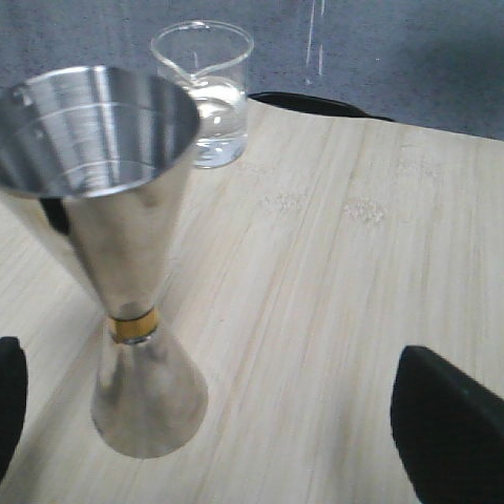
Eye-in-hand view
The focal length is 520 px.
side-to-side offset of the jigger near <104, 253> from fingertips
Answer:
2.2 cm left
